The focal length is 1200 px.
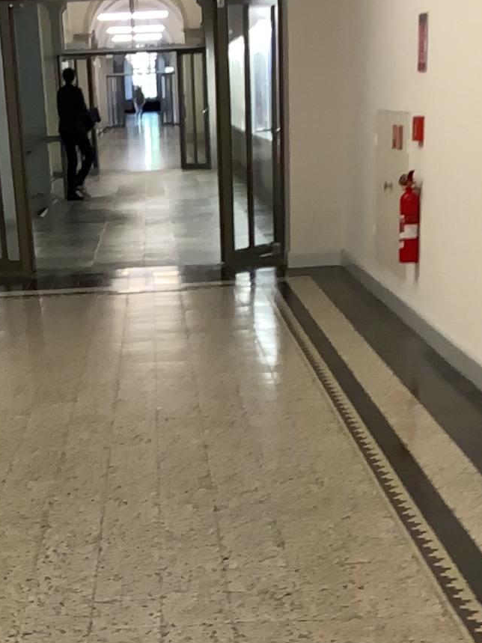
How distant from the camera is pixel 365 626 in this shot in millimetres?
3218

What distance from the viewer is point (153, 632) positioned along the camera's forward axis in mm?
3198

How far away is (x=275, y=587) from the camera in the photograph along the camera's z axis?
350cm

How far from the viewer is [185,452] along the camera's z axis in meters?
4.83

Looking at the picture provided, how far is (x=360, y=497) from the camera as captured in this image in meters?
4.26
